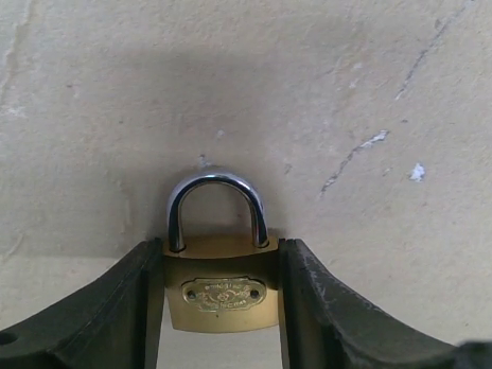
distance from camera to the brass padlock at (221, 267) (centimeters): 13.9
